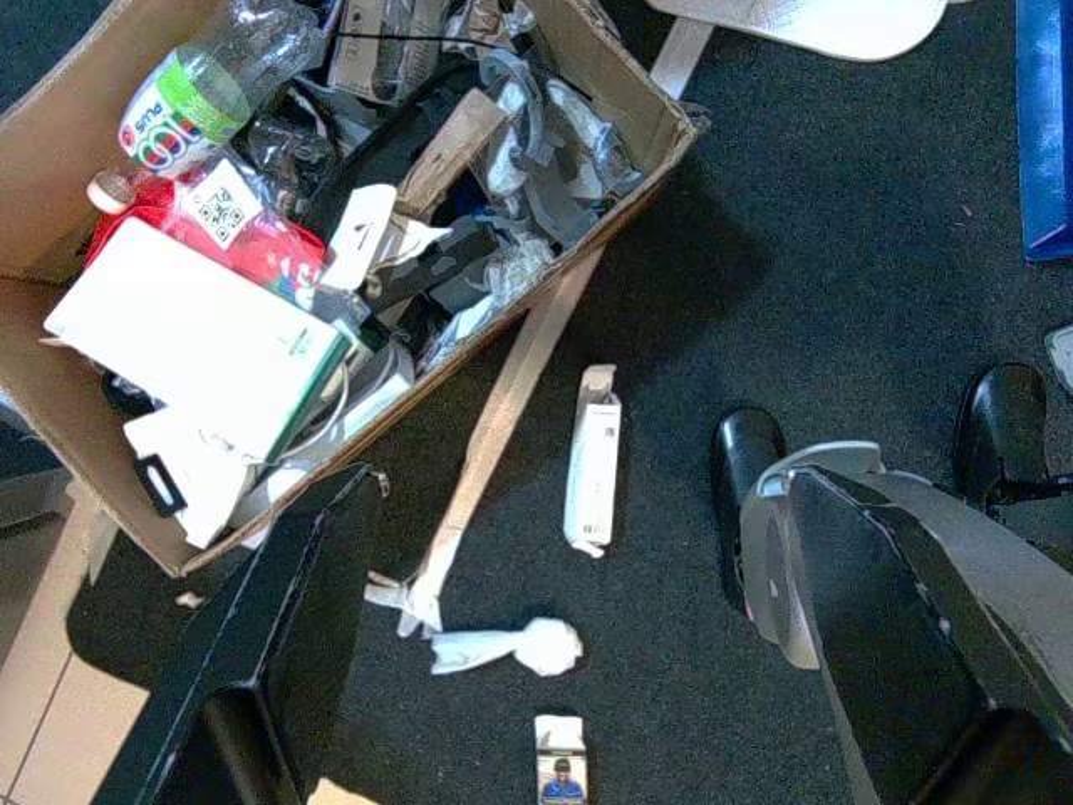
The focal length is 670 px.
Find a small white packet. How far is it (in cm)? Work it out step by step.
Pixel: (594, 462)
Edges: (585, 551), (600, 364)
Size in the image = sqrt((600 - 585)**2 + (551 - 364)**2) = 188 px
True size ~ 17.3 cm
Depth = focal length * true size / size in the image = 670 * 17.3 / 188 = 61.7 cm
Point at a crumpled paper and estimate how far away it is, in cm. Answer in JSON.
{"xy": [503, 646], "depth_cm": 63.0}
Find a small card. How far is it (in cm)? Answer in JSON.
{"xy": [560, 782], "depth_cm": 63.0}
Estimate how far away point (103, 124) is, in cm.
48.7
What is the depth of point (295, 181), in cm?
52.1
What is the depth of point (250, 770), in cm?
6.7
